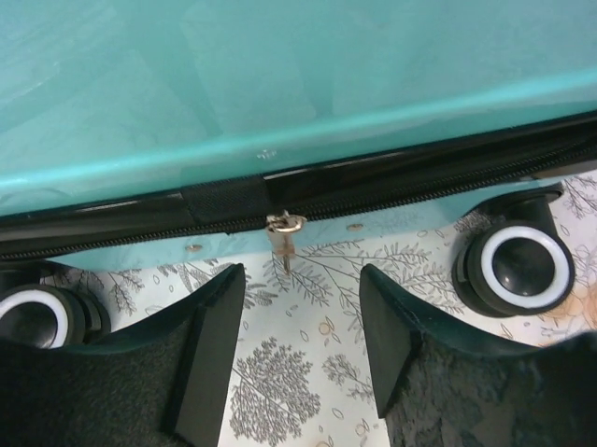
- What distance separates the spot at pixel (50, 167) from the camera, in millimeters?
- about 113 mm
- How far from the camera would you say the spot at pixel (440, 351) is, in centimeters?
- about 6.4 cm
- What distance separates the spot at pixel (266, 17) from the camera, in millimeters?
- about 78 mm
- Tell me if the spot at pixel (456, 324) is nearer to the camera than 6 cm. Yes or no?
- no
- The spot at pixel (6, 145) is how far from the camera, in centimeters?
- about 10.1 cm
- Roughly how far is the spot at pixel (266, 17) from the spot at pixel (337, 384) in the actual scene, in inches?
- about 8.4 in
